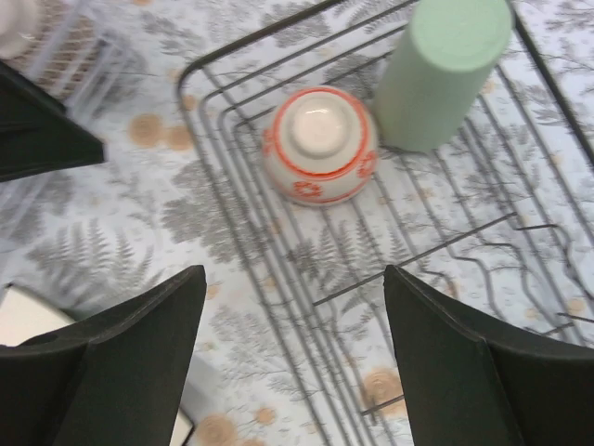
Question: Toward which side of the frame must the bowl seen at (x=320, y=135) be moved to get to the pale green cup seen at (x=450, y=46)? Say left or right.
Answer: Right

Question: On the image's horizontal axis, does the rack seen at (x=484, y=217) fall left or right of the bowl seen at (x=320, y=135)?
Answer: Right

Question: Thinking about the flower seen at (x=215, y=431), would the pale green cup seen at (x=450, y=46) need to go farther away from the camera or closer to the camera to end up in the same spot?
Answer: Farther

